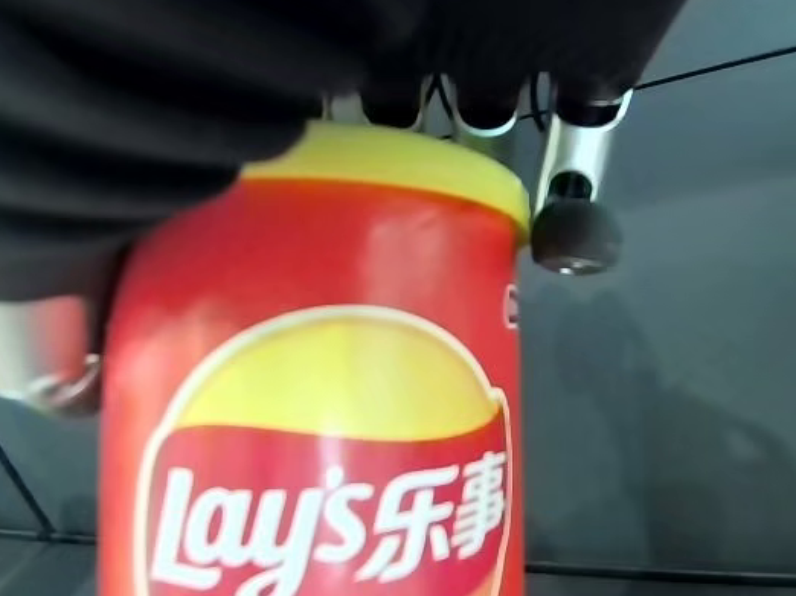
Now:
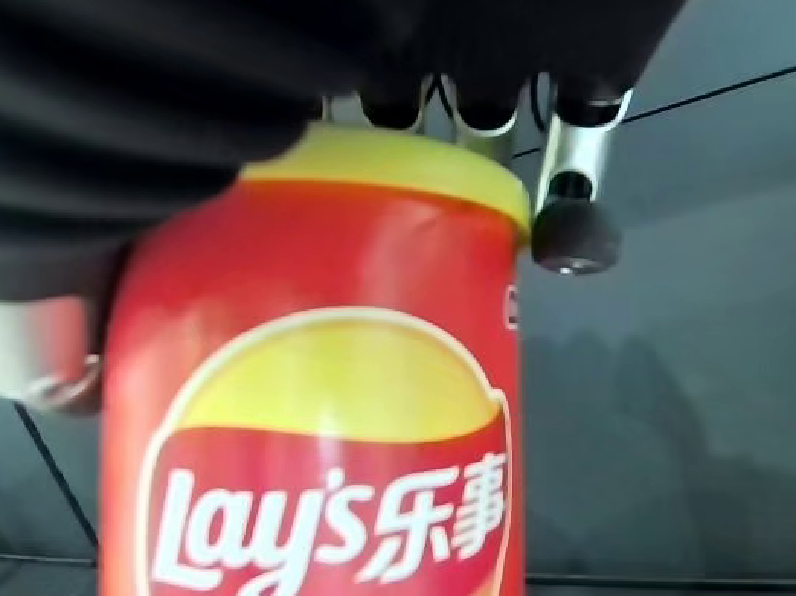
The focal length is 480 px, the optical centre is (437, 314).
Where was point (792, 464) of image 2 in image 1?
[770, 461]
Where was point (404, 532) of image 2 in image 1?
moved
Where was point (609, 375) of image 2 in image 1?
[591, 366]
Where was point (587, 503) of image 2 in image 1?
[559, 492]
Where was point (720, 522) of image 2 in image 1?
[692, 515]
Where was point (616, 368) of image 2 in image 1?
[600, 358]
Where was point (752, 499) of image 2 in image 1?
[727, 494]
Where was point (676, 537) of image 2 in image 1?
[646, 528]
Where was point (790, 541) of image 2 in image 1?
[760, 536]
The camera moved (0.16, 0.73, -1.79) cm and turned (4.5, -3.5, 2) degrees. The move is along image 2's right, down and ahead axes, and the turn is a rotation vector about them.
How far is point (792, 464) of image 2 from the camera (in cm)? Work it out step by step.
Match in image 1: (770, 461)
Lens distortion: small
Corrected for the turn = (770, 461) rotated by (-4.5, 3.5, -2) degrees = (832, 498)
Parallax in x = 832 - 792 = 40 px
Pixels from centre = 832 - 437 = 395 px
Depth = (focal length * move right - pixels from centre * move ahead) / parallax = (480 * 0.16 - 395 * (-1.79)) / 40 = (76.8 - (-707.05)) / 40 = 783.85 / 40 = 19.6 cm
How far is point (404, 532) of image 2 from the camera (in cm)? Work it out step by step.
Match in image 1: it moved, so can't triangulate
Estimated depth ~ 6.2 cm
